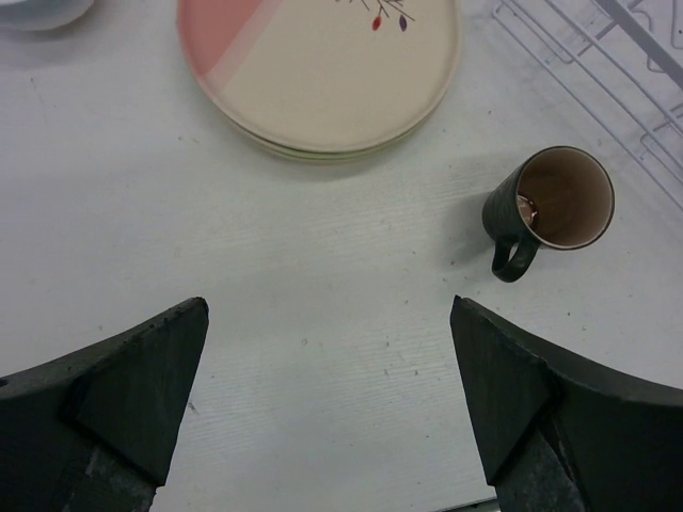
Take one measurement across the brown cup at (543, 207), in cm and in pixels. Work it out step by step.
Physical span ≈ 8.9 cm
Endpoints: (489, 234), (608, 177)
Apparent span = sqrt((608 - 489)^2 + (234 - 177)^2) = 132 px
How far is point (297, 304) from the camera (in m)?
0.325
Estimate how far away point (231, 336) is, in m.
0.319
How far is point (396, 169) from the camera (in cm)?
34.2
